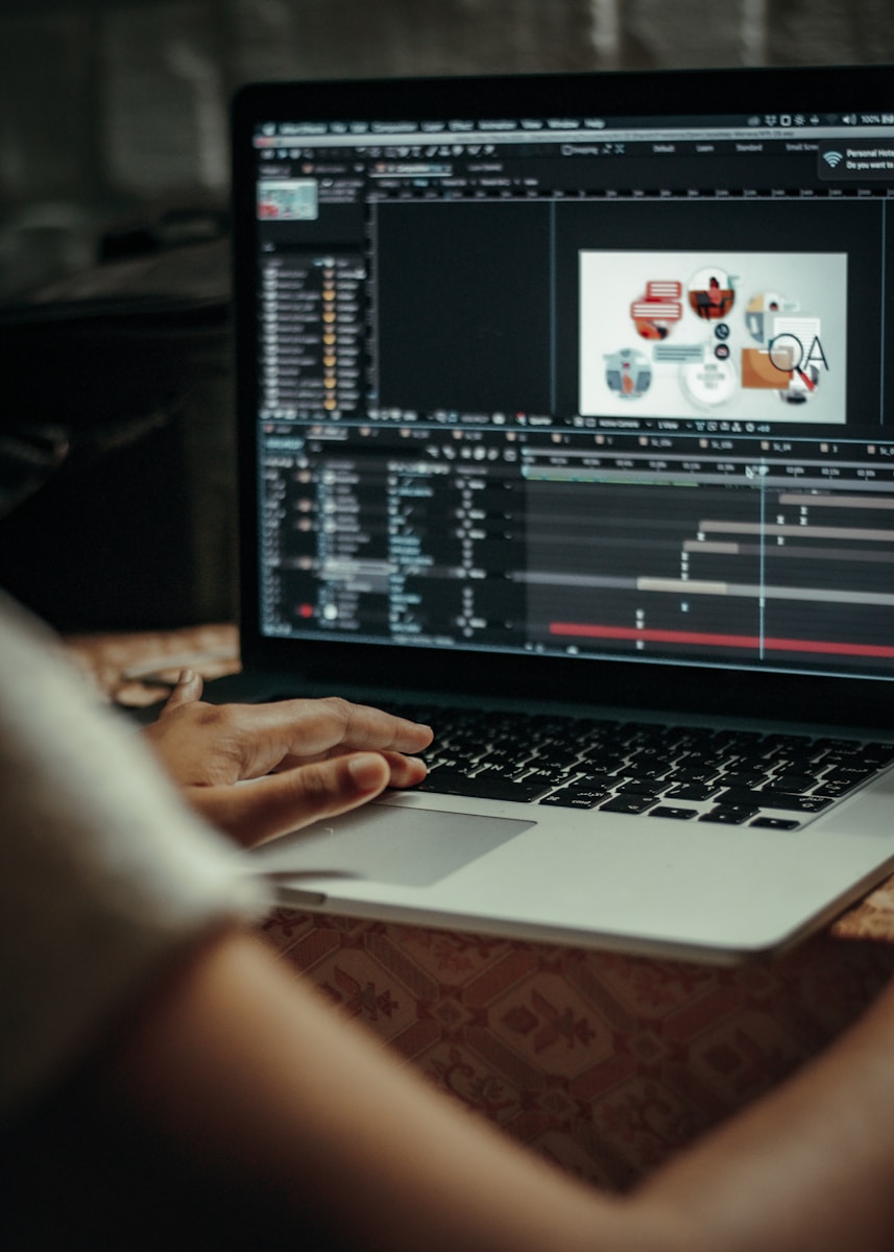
Please compare pixel (x=352, y=502) and pixel (x=454, y=1003) and say which is nearer to the camera.
(a) pixel (x=454, y=1003)
(b) pixel (x=352, y=502)
-> (a)
Could you check which is nearer to the camera, pixel (x=742, y=691) or pixel (x=487, y=1068)?
(a) pixel (x=487, y=1068)
(b) pixel (x=742, y=691)
-> (a)
i need the depth for the black keyboard key located at (x=480, y=787)
(a) 10603 mm
(b) 4984 mm
(c) 2343 mm
(d) 1101 mm
-> (d)
Estimate the distance from the camera to the trackpad.
(a) 1030 mm
(b) 4072 mm
(c) 8098 mm
(d) 2048 mm
-> (a)
How far is the black keyboard key located at (x=480, y=787) away from the trackpad located at (x=387, y=844)?
(a) 86 mm
(b) 23 mm
(c) 45 mm
-> (a)
Any idea how far pixel (x=487, y=1068) is from pixel (x=742, y=691)?
(a) 478 mm
(b) 1433 mm
(c) 276 mm
(d) 827 mm
-> (c)
